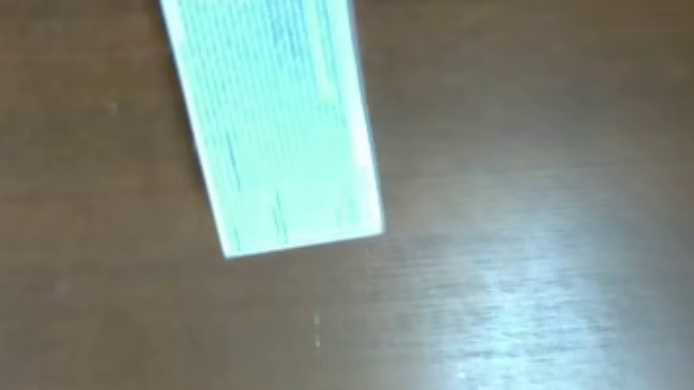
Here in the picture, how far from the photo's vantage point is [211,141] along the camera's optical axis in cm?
20.0

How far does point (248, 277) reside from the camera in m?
0.232

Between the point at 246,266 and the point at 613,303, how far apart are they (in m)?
0.143

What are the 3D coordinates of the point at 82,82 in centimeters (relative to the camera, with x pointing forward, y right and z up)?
(20.5, -8.5, 3.6)

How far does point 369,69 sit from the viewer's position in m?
0.208

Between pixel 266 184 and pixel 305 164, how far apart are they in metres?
0.015

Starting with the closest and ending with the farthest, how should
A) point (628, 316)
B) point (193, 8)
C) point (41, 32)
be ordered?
point (193, 8) < point (41, 32) < point (628, 316)

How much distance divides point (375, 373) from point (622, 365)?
103 mm

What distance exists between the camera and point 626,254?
0.239 m

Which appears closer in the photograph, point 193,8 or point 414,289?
point 193,8

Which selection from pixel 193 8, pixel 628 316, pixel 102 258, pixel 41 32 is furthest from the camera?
pixel 628 316

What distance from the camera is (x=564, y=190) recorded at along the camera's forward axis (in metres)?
0.228

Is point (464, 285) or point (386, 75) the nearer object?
point (386, 75)

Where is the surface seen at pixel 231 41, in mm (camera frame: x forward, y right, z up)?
(184, -33, 44)

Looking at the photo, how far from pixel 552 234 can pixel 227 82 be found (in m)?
0.130

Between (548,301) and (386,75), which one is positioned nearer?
(386,75)

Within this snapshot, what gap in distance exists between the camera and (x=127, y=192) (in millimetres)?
219

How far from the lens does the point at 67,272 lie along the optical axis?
0.745 feet

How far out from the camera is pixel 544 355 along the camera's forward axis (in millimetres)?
252

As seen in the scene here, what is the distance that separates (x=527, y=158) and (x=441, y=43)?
5.2 cm

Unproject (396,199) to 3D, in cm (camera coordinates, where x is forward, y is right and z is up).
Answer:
(22.5, 1.8, -0.2)

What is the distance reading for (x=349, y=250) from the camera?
0.231 m

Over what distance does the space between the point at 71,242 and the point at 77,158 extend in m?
0.031
